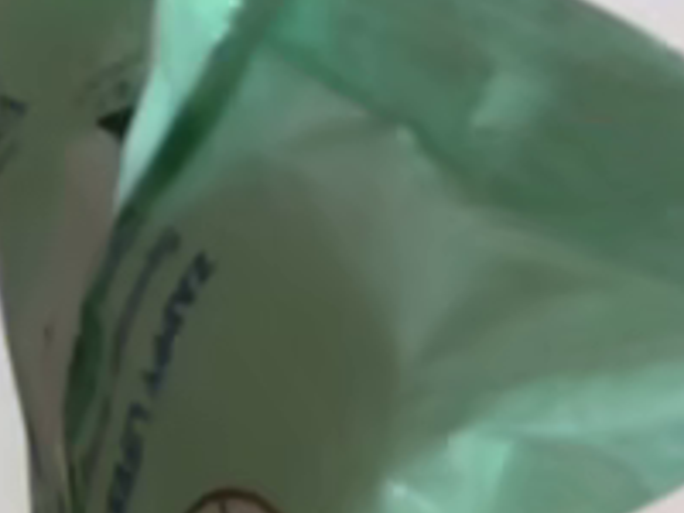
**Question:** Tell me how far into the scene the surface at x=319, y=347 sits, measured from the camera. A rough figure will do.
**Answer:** around 7 cm

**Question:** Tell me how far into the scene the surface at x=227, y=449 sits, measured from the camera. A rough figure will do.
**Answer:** around 6 cm

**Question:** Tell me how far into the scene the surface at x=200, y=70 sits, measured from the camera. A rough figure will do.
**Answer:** around 8 cm

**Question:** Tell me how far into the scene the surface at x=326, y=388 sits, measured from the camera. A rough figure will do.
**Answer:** around 6 cm

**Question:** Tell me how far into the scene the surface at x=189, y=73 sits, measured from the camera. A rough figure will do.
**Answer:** around 8 cm

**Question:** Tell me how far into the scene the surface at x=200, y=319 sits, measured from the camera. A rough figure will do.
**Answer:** around 7 cm

